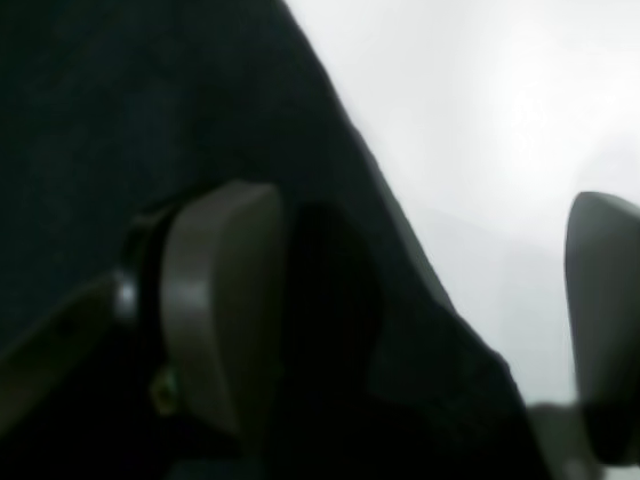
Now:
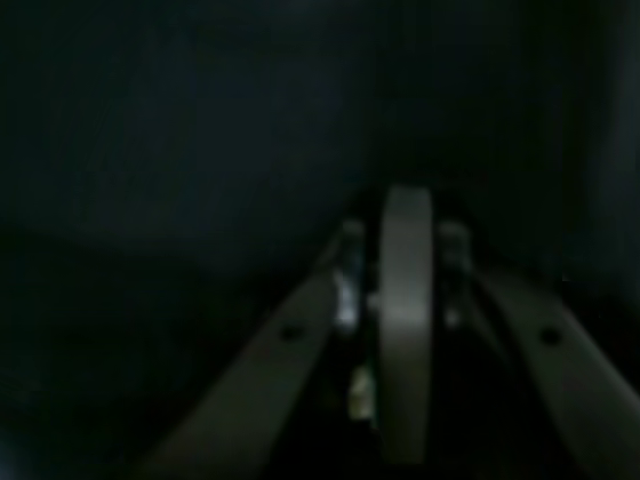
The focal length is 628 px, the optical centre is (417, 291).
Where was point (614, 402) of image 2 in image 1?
on the gripper
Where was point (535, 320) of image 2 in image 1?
on the gripper
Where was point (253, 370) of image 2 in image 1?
on the gripper
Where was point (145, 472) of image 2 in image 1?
on the gripper
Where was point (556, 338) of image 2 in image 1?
on the gripper
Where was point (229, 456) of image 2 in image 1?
on the gripper
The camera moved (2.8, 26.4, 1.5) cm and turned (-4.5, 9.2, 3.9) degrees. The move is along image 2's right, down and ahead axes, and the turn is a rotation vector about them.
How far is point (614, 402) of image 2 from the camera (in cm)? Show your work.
Same point in image 1: it moves with the camera, so can't triangulate
Depth ≈ 7.2 cm
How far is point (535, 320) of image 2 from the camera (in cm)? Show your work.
Same point in image 1: it moves with the camera, so can't triangulate
Depth ≈ 8.6 cm
